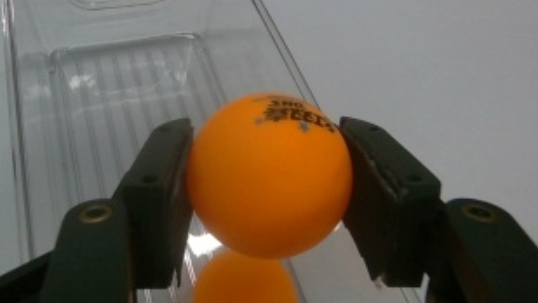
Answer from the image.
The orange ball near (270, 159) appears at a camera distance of 6.6 cm.
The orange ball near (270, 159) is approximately 3.4 cm in width.
